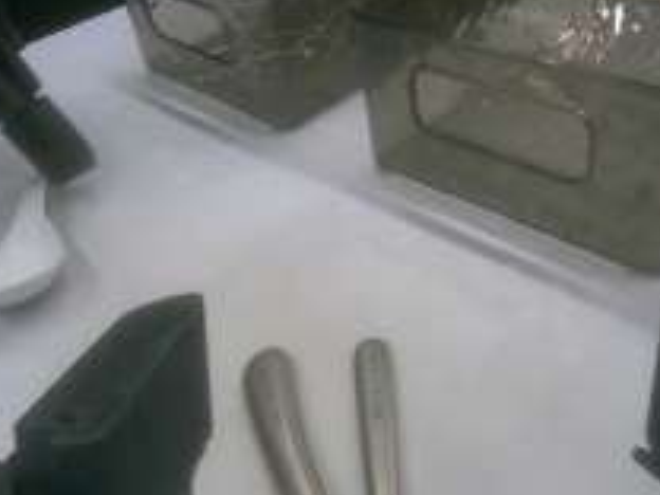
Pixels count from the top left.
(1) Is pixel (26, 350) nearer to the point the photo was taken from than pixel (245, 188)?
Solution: yes
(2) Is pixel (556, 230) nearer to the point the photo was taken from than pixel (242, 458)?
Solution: no
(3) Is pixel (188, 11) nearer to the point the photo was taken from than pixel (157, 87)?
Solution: yes
